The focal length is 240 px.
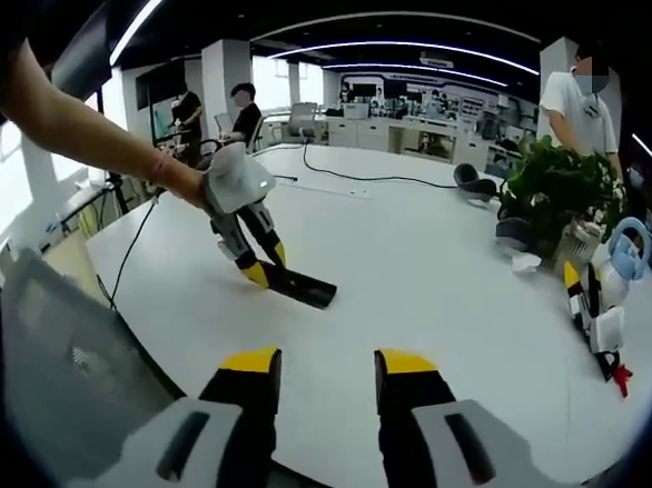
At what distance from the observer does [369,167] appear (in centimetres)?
86.1

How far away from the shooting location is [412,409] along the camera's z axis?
63mm

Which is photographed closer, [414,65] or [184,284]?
[184,284]

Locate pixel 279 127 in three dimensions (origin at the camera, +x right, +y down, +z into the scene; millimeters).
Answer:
(-643, -1623, 2927)

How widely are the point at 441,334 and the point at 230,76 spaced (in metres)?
5.026

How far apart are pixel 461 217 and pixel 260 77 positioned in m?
5.679

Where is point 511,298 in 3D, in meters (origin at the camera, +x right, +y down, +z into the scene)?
(0.312, 0.092, 0.296)

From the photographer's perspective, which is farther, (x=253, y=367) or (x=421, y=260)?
(x=421, y=260)

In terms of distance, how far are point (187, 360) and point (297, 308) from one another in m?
0.171

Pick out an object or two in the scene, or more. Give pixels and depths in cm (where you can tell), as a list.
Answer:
- blue kettle (622, 251)
- table (453, 279): 34.7 cm
- potted plant (559, 185)
- black cable (364, 179)

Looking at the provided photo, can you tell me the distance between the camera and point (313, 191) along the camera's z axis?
0.655 meters

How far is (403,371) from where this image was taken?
3.52 inches

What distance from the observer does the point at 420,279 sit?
1.157 feet

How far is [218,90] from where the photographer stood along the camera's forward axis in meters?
3.424

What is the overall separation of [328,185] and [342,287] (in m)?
0.426

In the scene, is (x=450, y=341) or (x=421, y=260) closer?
(x=450, y=341)

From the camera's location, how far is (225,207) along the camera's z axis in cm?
25.6

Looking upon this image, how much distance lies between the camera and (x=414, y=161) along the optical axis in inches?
37.81
